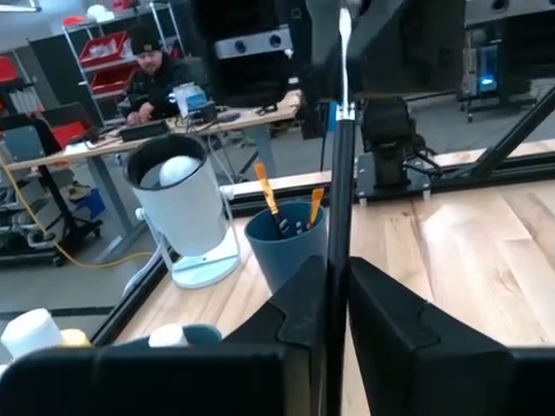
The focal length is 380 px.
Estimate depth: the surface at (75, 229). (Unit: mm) 2881
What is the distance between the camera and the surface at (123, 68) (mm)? 4500
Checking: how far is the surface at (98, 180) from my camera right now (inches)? 108.3
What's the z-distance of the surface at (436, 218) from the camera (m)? 0.549
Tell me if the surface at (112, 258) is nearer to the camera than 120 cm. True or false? False
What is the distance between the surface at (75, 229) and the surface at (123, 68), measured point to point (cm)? 243.4
